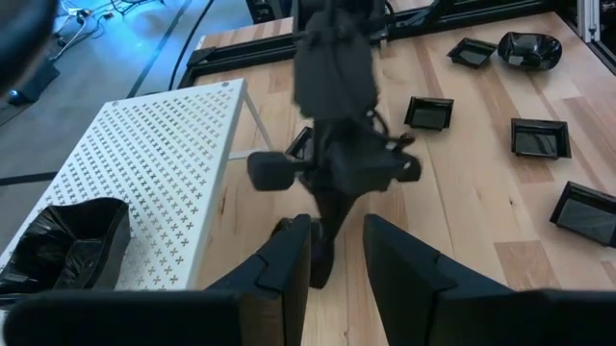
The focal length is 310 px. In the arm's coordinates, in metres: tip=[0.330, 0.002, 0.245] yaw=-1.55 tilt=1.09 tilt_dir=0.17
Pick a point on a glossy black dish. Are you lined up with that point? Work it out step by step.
Glossy black dish: pixel (584, 210)
Spot straight below the gripper: below the picture
Error right in the picture ≈ 0.228 m
Error up in the picture ≈ 0.136 m
Picture right, in the arm's axes = (cos(yaw), sin(yaw)) = (cos(-1.55), sin(-1.55)) = (0.021, -1.000)
Picture up, in the arm's axes = (-sin(yaw), cos(yaw)) = (1.000, 0.021)
Move = error right · picture right + error up · picture up = 0.228 · (0.021, -1.000) + 0.136 · (1.000, 0.021) = (0.141, -0.225) m
Target = tip + move = (0.330, 0.002) + (0.141, -0.225) = (0.471, -0.223) m
Distance to move = √(0.141² + (-0.225)²) = 0.266 m
Lined up (within 0.02 m)? 0.266 ≥ 0.02, so no
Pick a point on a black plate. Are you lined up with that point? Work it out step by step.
Black plate: pixel (540, 135)
Spot straight below the gripper: below the picture
Error right in the picture ≈ 0.232 m
Error up in the picture ≈ 0.249 m
Picture right, in the arm's axes = (cos(yaw), sin(yaw)) = (cos(-1.55), sin(-1.55)) = (0.021, -1.000)
Picture up, in the arm's axes = (-sin(yaw), cos(yaw)) = (1.000, 0.021)
Move = error right · picture right + error up · picture up = 0.232 · (0.021, -1.000) + 0.249 · (1.000, 0.021) = (0.254, -0.227) m
Target = tip + move = (0.330, 0.002) + (0.254, -0.227) = (0.584, -0.225) m
Distance to move = √(0.254² + (-0.227)²) = 0.341 m
Lined up (within 0.02 m)? 0.341 ≥ 0.02, so no
